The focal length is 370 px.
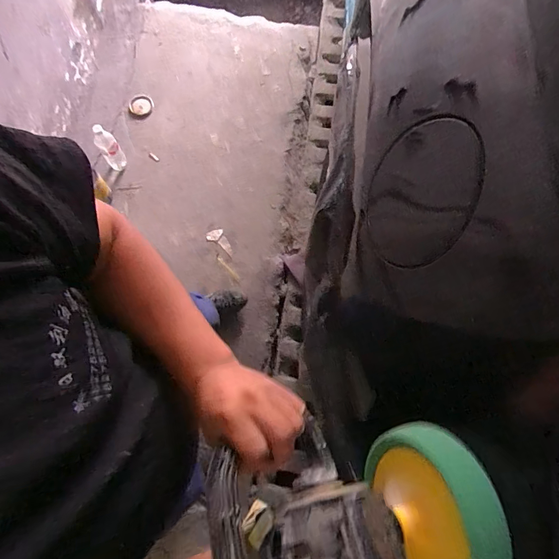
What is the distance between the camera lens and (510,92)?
52.0cm

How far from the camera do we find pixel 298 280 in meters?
1.47

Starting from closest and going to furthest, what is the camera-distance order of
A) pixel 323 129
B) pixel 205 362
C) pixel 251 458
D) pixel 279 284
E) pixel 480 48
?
1. pixel 251 458
2. pixel 205 362
3. pixel 480 48
4. pixel 279 284
5. pixel 323 129

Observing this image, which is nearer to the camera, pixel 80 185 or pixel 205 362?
pixel 80 185

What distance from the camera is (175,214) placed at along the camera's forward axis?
147.4cm

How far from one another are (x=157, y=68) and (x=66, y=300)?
1.67 meters

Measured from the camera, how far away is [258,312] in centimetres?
141.9

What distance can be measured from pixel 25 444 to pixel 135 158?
1.51 meters

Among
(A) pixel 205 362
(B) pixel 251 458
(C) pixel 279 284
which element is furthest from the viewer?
(C) pixel 279 284

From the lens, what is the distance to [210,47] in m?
1.63

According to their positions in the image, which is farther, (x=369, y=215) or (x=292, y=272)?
(x=292, y=272)

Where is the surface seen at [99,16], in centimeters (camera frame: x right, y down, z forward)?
(-75.0, -109.5, 154.8)

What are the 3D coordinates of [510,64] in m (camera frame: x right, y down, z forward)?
(0.320, -0.298, 0.514)

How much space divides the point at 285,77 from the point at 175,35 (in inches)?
20.45

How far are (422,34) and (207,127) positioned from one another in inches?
45.75

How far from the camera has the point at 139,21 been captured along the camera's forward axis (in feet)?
5.49

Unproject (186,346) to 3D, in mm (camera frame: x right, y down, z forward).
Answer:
(-95, 68, 379)

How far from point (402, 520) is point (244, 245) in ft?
3.99

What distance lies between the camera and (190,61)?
1.61 metres

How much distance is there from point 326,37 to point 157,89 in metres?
0.85

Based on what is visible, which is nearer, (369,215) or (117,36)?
(369,215)

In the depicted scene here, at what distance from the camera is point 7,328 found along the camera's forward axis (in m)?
0.21

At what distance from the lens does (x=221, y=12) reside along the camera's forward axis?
1696 mm
